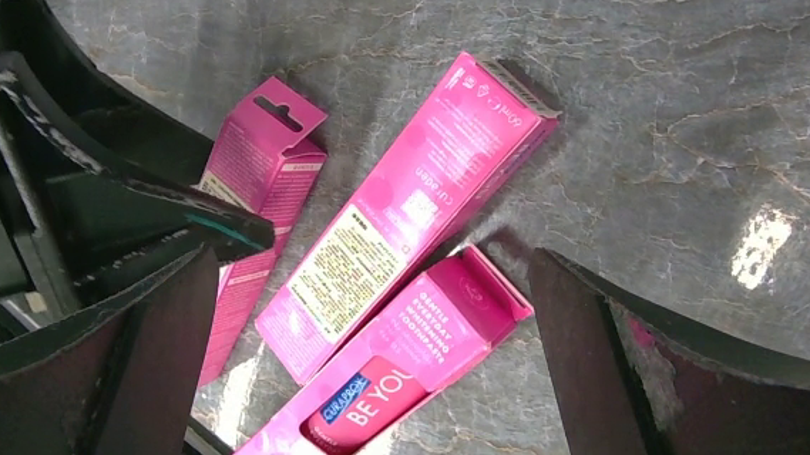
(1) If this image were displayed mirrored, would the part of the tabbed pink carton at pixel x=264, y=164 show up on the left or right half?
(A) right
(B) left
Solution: (A)
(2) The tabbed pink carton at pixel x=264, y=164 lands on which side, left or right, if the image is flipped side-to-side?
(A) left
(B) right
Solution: (B)
